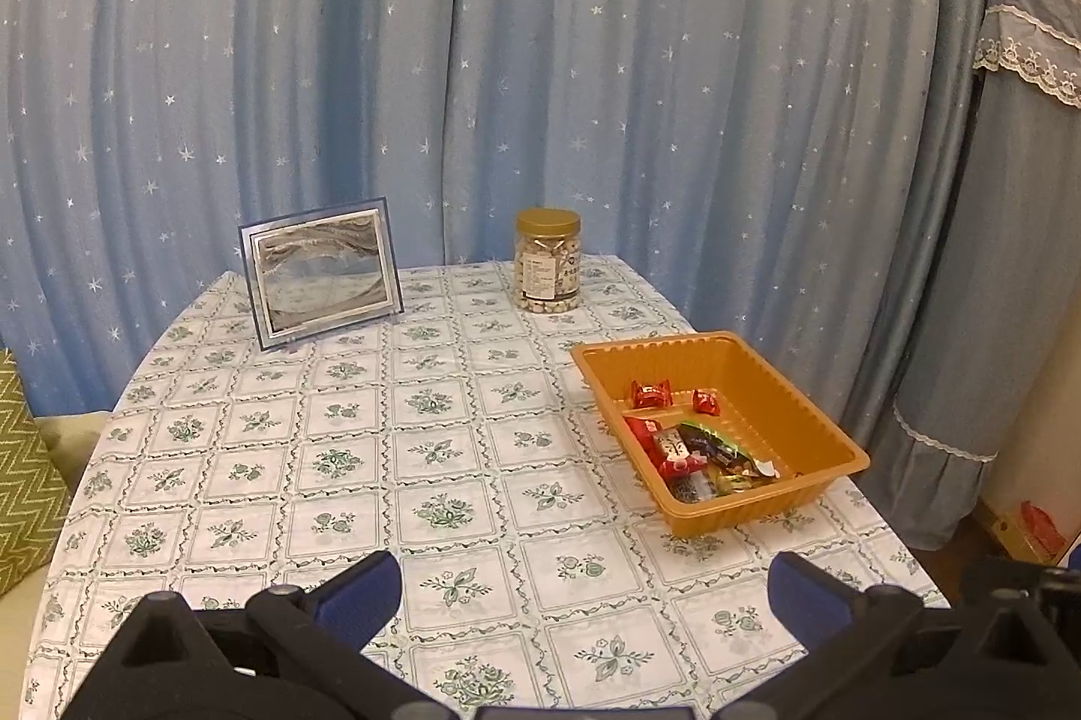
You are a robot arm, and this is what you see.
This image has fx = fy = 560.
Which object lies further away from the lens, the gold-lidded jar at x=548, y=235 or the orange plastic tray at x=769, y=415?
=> the gold-lidded jar
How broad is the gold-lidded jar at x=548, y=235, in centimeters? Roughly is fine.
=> 9 centimeters
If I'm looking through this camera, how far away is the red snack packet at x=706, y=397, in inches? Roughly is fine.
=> 25 inches
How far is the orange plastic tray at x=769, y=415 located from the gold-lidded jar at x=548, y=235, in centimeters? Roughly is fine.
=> 40 centimeters
